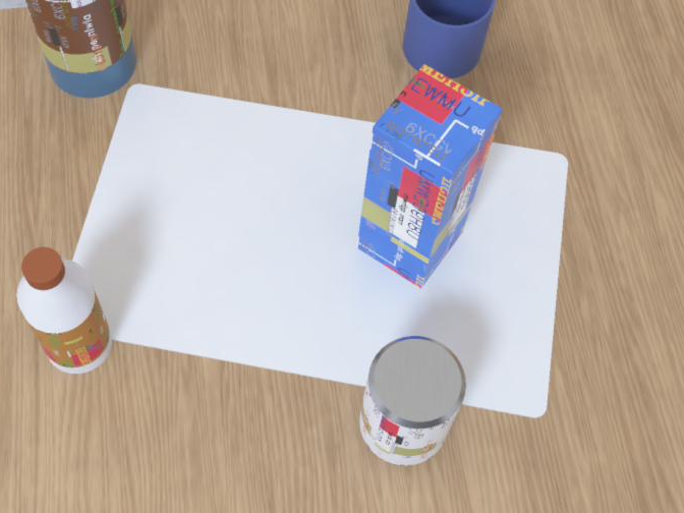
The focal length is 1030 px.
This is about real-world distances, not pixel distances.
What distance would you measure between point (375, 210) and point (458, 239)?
0.396ft

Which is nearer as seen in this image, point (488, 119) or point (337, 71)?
point (488, 119)

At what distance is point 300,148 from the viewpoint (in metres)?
1.00

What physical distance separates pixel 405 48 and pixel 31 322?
473 mm

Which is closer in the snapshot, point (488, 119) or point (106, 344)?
point (488, 119)

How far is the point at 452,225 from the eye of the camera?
88.8 centimetres

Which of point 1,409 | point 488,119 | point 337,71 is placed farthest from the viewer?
point 337,71

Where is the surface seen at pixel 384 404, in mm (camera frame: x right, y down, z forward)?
(31, 110, 770)

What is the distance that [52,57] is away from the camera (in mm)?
968

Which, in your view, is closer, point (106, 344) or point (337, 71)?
point (106, 344)

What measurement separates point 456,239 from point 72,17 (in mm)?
398

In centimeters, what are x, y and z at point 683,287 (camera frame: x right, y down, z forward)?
(30.9, 2.8, 95.1)

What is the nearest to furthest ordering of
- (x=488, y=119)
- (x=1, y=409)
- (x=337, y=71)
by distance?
(x=488, y=119) → (x=1, y=409) → (x=337, y=71)

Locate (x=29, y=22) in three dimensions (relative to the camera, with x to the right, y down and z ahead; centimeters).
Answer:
(-32.2, -24.1, 105.2)

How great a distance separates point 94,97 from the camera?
1013mm

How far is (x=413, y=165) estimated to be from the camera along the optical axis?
0.78 meters

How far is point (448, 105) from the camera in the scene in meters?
0.78

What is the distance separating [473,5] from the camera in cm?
104.2

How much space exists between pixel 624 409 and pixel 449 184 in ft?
0.90

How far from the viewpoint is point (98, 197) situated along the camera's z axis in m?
0.96

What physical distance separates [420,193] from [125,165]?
1.052ft

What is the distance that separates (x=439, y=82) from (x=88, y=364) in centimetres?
37.6

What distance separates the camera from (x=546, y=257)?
3.137ft
